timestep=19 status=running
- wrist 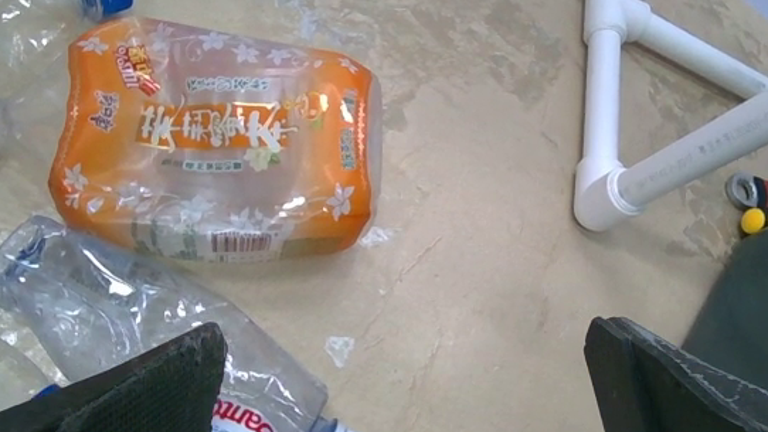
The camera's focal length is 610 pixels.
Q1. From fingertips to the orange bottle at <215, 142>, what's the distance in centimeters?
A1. ~17.7 cm

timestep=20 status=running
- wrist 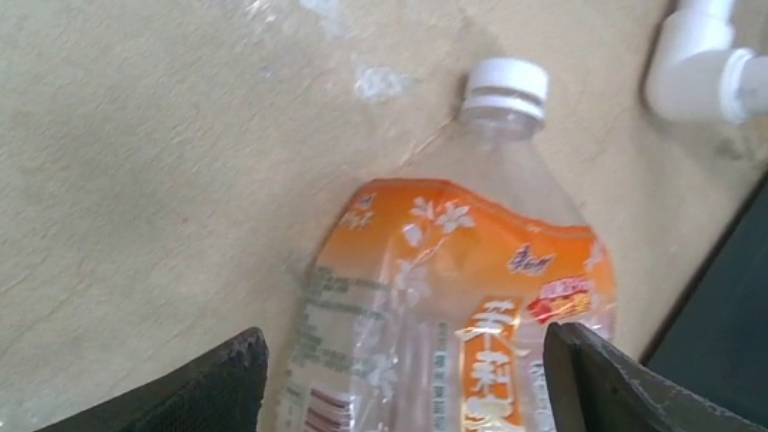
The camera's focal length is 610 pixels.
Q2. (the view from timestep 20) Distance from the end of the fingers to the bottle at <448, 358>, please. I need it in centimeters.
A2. ~3.5 cm

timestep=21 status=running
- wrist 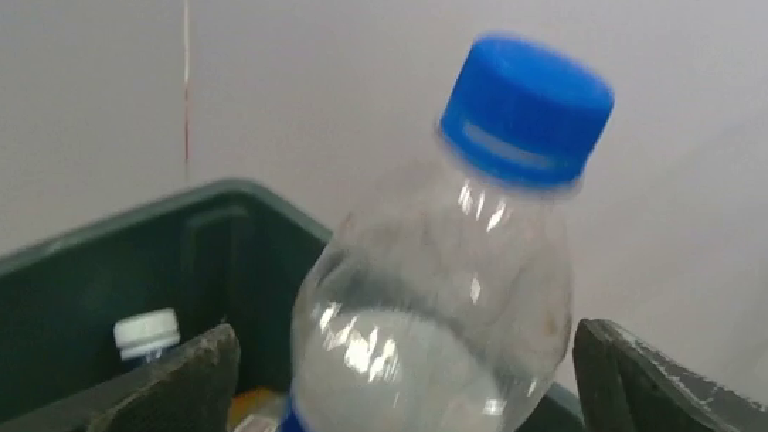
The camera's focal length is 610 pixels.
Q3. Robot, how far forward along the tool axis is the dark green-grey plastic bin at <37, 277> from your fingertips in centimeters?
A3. ~9.9 cm

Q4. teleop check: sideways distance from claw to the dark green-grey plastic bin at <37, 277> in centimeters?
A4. left 19.2 cm

